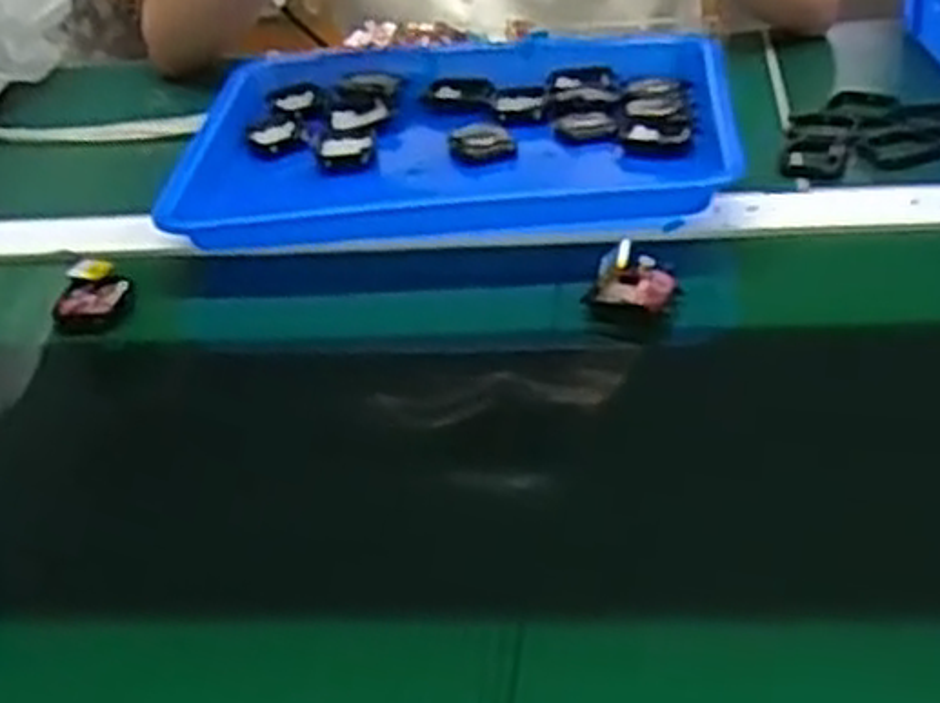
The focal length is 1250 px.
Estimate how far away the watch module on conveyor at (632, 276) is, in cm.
64.7
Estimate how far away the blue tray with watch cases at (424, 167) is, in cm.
78.5
